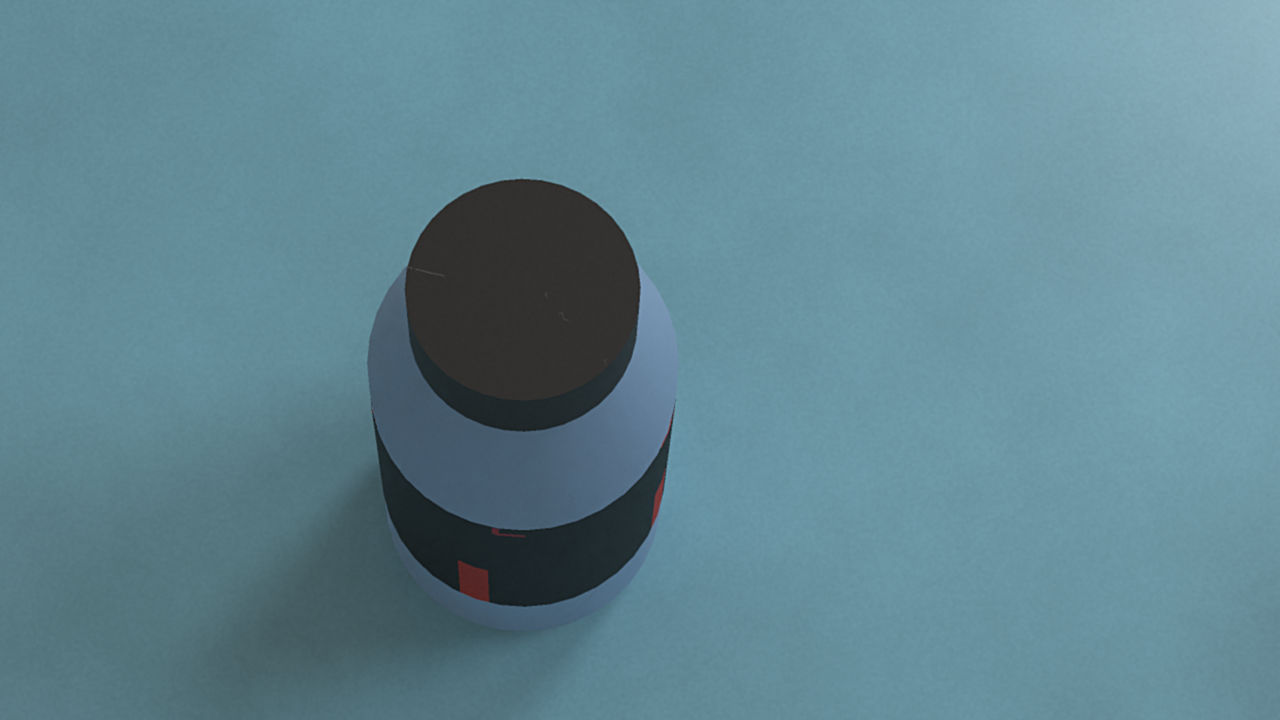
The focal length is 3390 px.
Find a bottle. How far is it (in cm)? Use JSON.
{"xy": [523, 406], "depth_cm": 42.9}
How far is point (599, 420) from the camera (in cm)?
44.3
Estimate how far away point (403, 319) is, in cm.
44.7
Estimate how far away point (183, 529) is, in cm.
51.7
